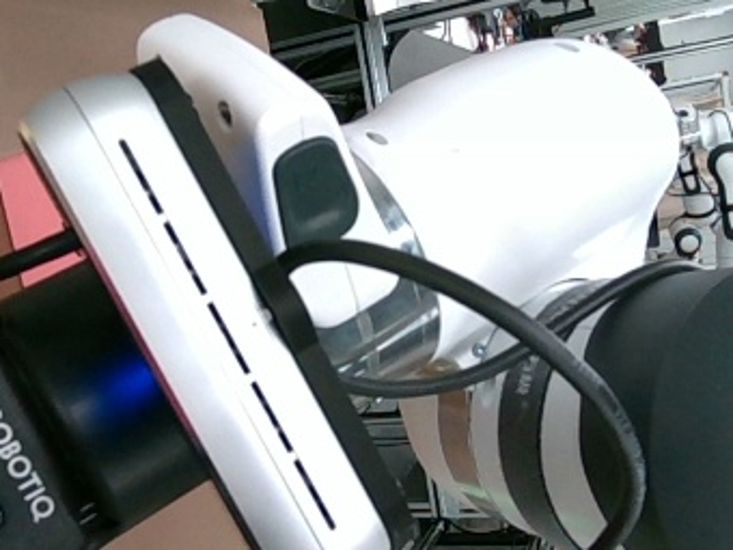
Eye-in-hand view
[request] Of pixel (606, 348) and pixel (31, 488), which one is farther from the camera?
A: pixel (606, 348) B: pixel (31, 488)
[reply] A
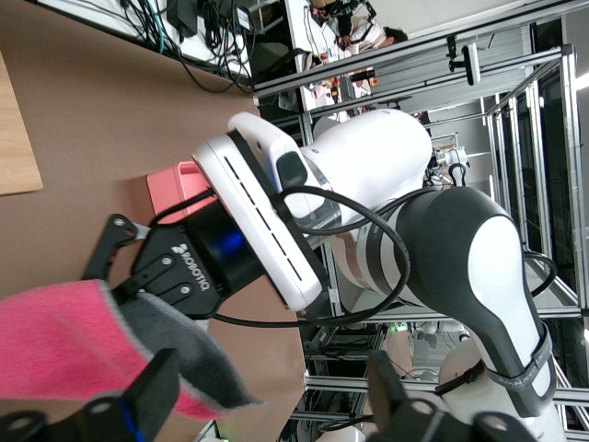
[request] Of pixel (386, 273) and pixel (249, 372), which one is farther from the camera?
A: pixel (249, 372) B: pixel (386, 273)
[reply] A
